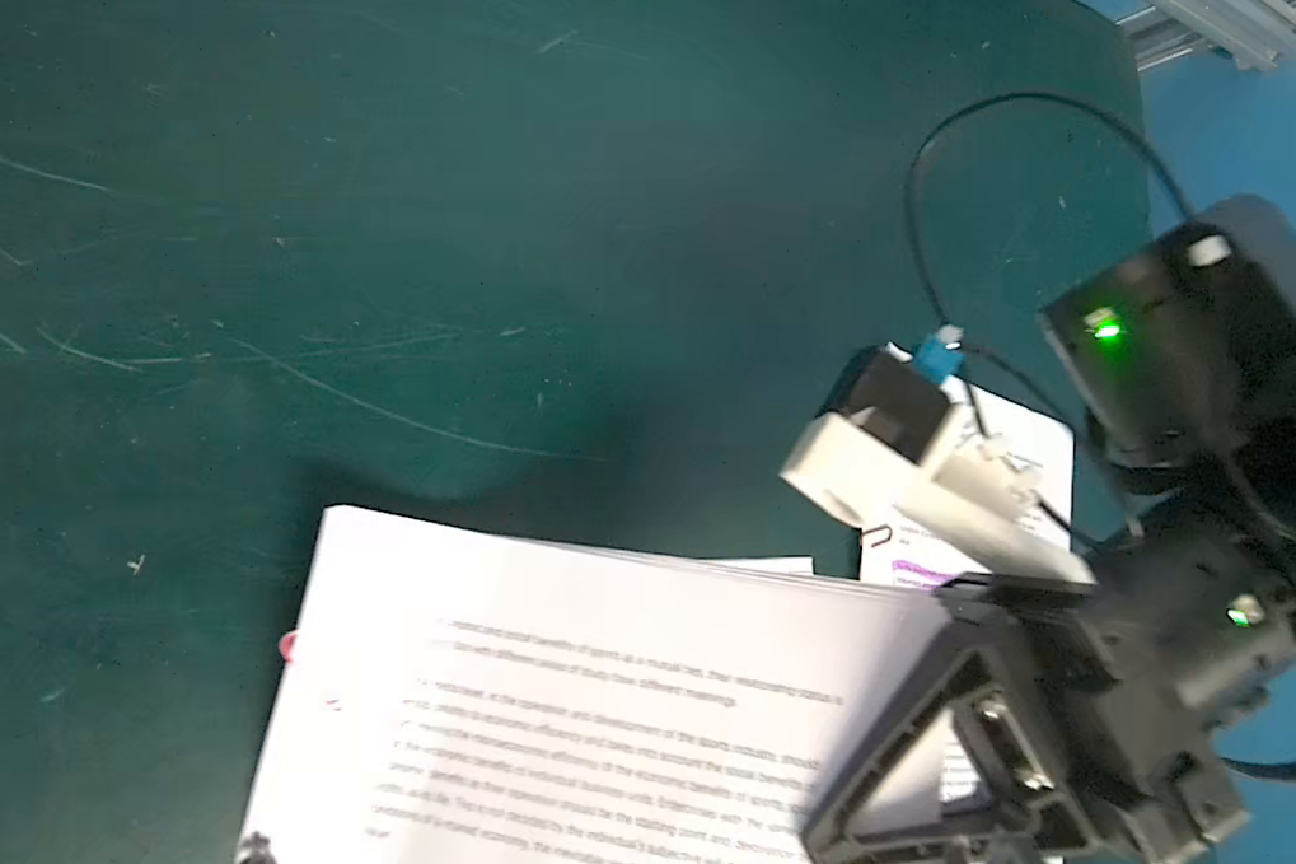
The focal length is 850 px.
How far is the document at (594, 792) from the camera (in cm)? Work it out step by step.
Actual size ≈ 16.5 cm
Edges: (255, 792), (810, 792)
Size in the image = 810 − 255 = 555 px
Depth = focal length × actual size / size in the image = 850 × 16.5 / 555 = 25.3 cm
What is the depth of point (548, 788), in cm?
25.2
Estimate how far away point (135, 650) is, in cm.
24.1
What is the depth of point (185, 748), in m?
0.246
